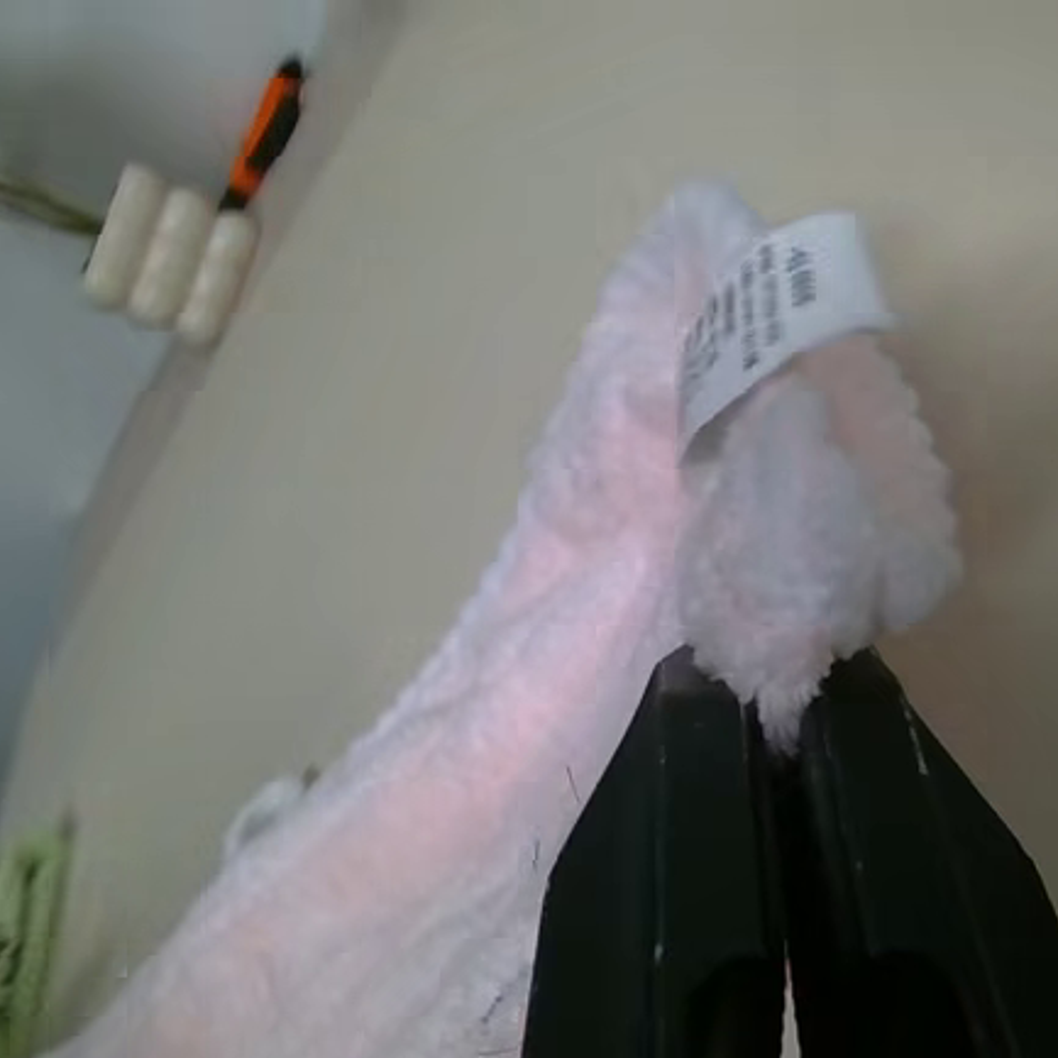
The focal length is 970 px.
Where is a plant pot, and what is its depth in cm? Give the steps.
Pixel: (169, 252)
Edges: (143, 324), (200, 192)
Apparent size = sqrt((200 - 143)^2 + (324 - 192)^2) = 144 px
True size: about 9.3 cm
Depth = focal length * true size / apparent size = 970 * 9.3 / 144 = 62.6 cm
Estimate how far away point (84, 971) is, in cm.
43.7
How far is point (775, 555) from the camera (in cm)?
7.6
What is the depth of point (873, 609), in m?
0.08
